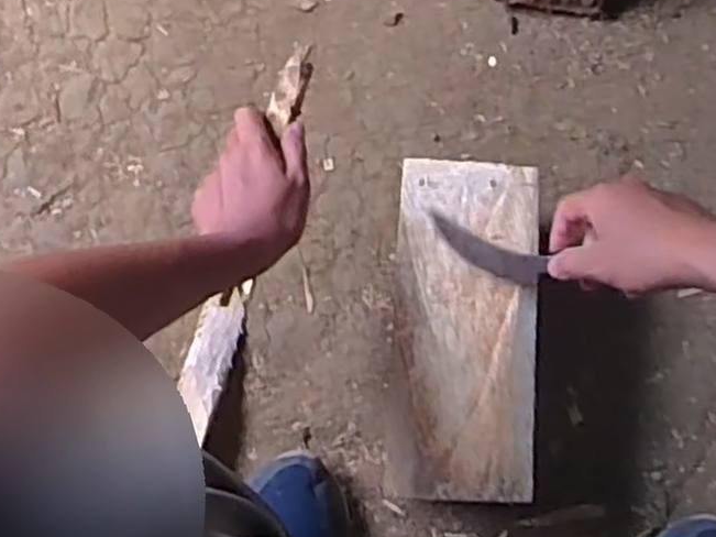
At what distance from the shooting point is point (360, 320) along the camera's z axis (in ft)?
2.66

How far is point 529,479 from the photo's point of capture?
0.65 metres

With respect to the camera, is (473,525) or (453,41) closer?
(473,525)

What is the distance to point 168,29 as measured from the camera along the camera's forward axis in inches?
35.54

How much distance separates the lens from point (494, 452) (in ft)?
2.16

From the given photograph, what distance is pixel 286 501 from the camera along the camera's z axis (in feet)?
2.36

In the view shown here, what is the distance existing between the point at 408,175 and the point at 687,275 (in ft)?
0.92

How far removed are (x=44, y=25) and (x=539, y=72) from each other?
51.7cm

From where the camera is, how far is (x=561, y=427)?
0.77 metres

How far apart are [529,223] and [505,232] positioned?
0.83 inches

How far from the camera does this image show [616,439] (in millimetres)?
765

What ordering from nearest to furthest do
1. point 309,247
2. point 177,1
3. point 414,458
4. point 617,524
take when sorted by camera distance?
point 414,458
point 617,524
point 309,247
point 177,1

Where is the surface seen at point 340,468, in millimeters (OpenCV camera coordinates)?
(-15, 182, 785)

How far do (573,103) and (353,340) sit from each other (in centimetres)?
32.6

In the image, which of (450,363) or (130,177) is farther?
(130,177)

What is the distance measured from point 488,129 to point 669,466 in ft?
1.19

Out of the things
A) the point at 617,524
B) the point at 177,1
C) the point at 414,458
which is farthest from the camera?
the point at 177,1

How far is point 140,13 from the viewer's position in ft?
2.98

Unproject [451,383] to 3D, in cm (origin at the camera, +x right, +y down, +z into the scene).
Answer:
(7.4, 9.0, 67.2)

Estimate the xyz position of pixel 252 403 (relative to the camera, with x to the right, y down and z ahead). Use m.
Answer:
(-0.097, 0.125, 0.805)

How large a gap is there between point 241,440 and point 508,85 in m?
0.44

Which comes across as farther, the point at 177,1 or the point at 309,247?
the point at 177,1

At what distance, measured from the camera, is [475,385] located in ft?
2.19
